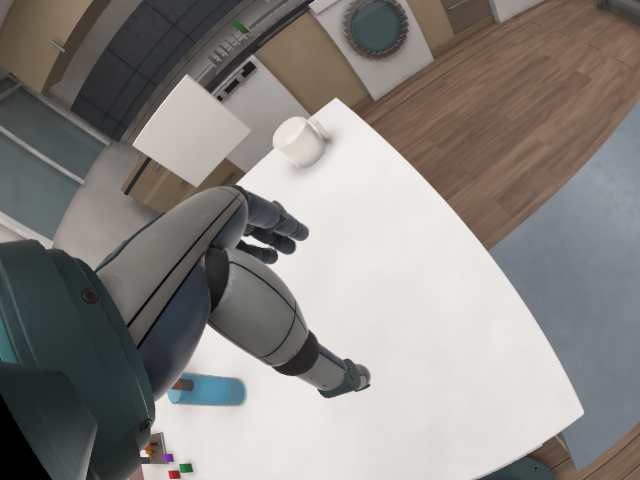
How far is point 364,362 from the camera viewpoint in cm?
34.9

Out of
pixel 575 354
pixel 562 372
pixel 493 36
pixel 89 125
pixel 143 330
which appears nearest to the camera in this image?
pixel 143 330

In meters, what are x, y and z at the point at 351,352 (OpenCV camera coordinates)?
(0.046, 0.165, 0.367)

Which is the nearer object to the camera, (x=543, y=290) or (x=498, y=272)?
(x=498, y=272)

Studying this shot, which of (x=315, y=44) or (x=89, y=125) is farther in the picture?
(x=89, y=125)

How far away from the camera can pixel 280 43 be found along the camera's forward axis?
1.337 m

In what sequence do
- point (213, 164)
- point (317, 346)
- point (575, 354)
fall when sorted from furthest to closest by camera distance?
1. point (213, 164)
2. point (575, 354)
3. point (317, 346)

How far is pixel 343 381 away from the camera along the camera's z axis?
0.364 ft

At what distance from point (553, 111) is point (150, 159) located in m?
2.545

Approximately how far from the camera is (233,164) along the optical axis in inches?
72.77

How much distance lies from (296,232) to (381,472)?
13.33 inches

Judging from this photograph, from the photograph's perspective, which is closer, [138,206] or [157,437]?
[157,437]

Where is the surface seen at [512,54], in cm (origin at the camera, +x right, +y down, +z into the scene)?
(136.1, -131.2, 122.2)

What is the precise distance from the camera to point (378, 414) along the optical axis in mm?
303

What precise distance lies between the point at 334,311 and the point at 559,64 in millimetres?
2071

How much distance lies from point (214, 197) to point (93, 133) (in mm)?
2802

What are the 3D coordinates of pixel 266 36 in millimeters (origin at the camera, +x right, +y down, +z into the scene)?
(-319, -1212, 1256)

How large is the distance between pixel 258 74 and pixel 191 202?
5.411 feet

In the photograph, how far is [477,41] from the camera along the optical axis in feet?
4.777

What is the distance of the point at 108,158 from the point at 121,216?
0.687 m

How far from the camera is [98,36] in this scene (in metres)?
1.280

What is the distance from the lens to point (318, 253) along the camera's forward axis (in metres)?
0.483

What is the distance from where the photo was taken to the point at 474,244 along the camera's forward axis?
327 millimetres
